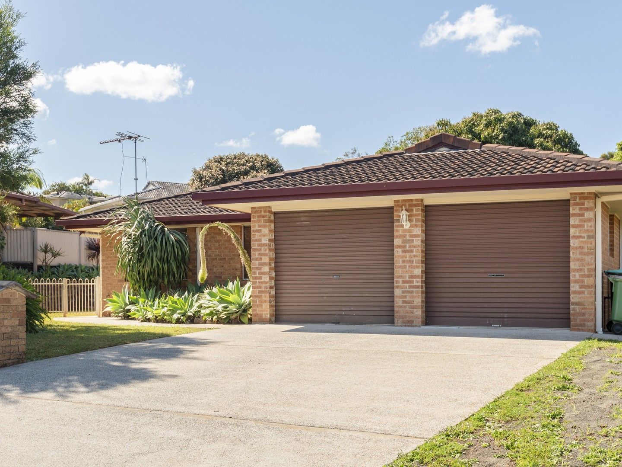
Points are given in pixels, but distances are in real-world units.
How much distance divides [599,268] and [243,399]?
28.9ft

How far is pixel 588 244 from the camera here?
12.5 metres

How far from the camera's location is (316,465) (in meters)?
4.76

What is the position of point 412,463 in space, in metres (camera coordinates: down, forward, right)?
(1.66, 4.68, 0.74)

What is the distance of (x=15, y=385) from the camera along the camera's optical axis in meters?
7.82

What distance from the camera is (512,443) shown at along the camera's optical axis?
5043 mm

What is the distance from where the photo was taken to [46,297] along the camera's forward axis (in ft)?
67.6

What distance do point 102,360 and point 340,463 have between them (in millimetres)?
5836

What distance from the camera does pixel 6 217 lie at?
17625 millimetres

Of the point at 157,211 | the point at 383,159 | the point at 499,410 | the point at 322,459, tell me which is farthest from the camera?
the point at 157,211

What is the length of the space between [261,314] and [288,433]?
9768 millimetres

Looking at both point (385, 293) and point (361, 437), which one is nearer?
point (361, 437)

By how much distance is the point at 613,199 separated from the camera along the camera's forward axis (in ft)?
44.2

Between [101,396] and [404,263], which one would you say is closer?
[101,396]

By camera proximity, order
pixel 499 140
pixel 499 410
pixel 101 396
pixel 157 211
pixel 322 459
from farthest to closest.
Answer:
pixel 499 140 > pixel 157 211 > pixel 101 396 > pixel 499 410 > pixel 322 459

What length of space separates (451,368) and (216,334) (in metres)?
5.78

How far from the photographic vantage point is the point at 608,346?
9.87 metres

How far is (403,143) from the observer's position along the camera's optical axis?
4966 cm

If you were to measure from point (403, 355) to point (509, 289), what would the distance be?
15.3ft

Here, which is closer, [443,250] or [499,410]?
[499,410]

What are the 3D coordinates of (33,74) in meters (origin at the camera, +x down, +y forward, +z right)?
(-3.73, 15.15, -6.51)

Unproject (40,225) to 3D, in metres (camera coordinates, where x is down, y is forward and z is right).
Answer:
(-0.45, 34.75, -14.53)

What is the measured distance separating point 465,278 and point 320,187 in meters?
3.66
